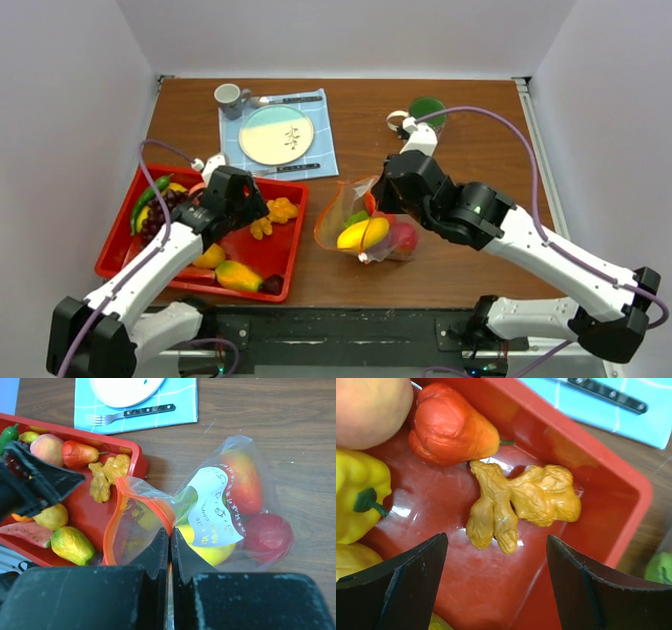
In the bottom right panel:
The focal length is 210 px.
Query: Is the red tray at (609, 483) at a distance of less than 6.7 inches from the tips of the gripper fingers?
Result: yes
